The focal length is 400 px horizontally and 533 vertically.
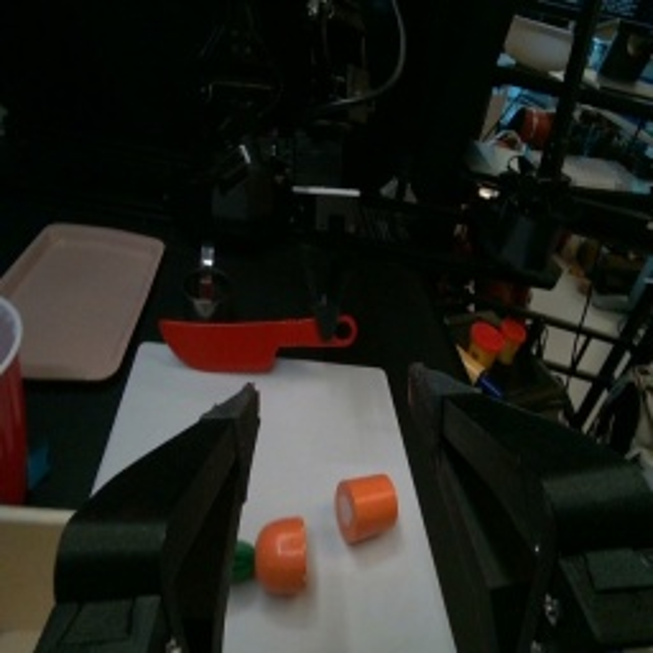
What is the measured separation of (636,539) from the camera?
2.85 inches

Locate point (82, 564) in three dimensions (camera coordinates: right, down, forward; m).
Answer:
(-0.043, 0.031, 0.069)

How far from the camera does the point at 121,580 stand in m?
0.069

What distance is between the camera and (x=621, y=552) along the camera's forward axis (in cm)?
7.2

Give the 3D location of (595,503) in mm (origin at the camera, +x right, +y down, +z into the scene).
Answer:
(49, 24, 72)

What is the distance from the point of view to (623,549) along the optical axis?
73 millimetres

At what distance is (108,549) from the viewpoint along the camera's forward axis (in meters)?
0.069

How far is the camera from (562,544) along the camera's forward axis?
0.072 meters

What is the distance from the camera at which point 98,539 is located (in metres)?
0.070

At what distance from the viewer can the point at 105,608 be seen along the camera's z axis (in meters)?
0.069

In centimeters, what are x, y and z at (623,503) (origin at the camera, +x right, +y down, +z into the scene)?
(5.4, 2.4, 7.2)

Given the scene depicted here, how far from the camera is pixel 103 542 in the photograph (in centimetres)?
7.0
